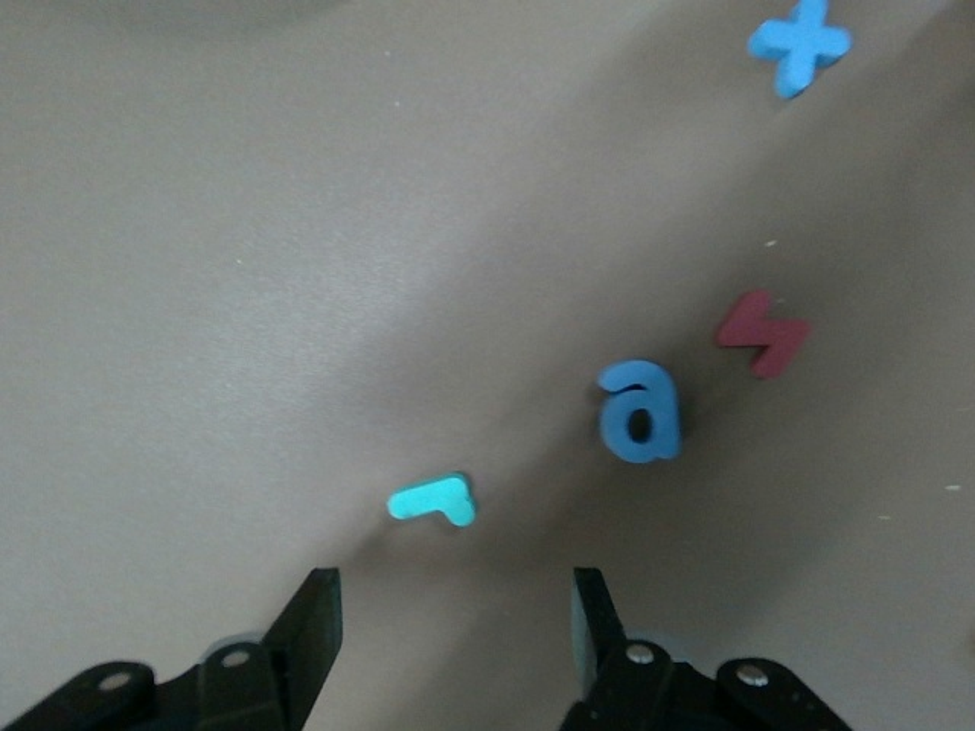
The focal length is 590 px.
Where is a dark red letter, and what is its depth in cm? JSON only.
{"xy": [760, 332], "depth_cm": 19.2}
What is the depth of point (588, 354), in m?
0.194
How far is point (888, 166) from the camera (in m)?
0.199
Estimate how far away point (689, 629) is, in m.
0.202
